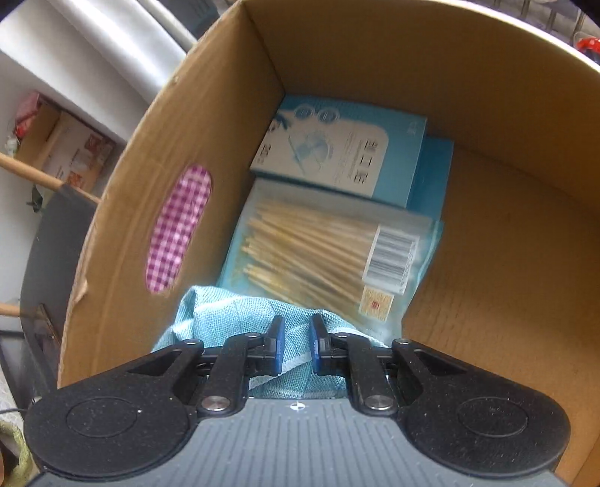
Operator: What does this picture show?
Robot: It shows a two-fingered gripper over a light blue cloth in a cardboard box that also holds a bag of wooden sticks and a printed blue box.
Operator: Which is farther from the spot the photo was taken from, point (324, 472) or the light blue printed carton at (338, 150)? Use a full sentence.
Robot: Out of point (324, 472) and the light blue printed carton at (338, 150), the one further from the camera is the light blue printed carton at (338, 150).
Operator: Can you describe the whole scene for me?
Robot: A gripper with two black arms reaches into an open cardboard box. Inside the box are a light blue cloth, a clear bag of thin wooden sticks with a barcode label, and a blue and white printed box. Through the handle hole on the box's side, a purple and white checkered pattern is visible.
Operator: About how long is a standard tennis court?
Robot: About 23.8 metres (78 feet)
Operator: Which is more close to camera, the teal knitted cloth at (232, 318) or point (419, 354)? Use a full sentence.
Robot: Of the teal knitted cloth at (232, 318) and point (419, 354), the camera is closer to point (419, 354).
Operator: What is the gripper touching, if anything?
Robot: It seems to be touching the light blue cloth
